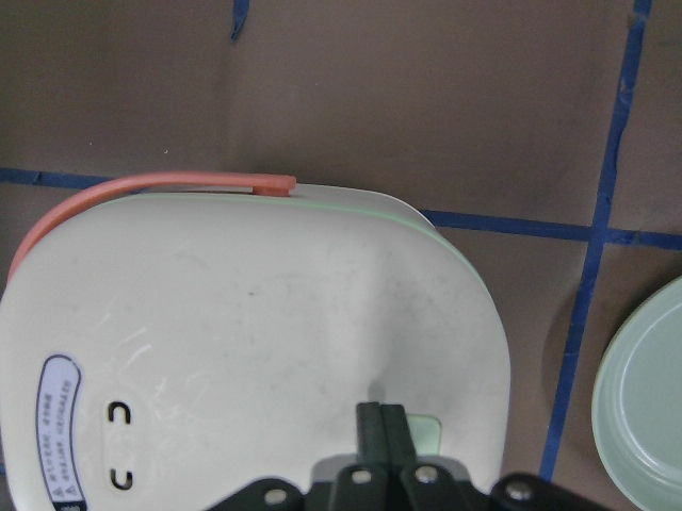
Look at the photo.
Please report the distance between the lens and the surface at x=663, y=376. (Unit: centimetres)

The depth is 33.0 centimetres.

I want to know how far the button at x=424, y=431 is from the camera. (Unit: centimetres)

Around 15.8 centimetres.

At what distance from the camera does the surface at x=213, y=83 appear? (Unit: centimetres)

It's 32.2 centimetres away.

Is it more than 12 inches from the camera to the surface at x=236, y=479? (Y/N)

N

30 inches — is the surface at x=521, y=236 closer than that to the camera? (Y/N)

Y

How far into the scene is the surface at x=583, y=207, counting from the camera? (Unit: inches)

Roughly 12.6 inches from the viewpoint.

